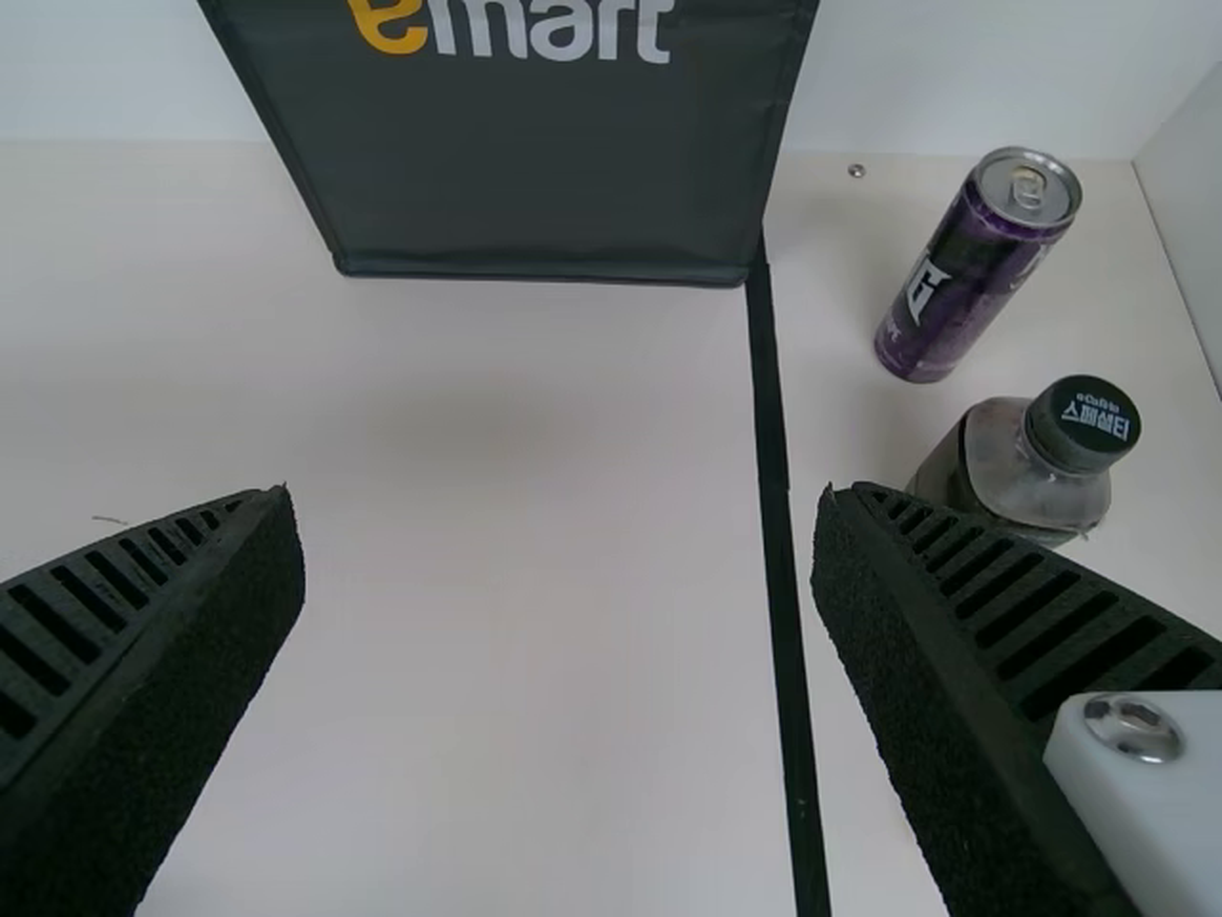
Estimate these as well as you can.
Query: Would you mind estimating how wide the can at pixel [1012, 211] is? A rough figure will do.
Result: ~5 centimeters
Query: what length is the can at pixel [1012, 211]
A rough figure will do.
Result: ~16 centimeters
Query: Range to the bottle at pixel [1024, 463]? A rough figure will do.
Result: ~33 centimeters
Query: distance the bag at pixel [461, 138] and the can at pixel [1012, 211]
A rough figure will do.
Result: ~30 centimeters
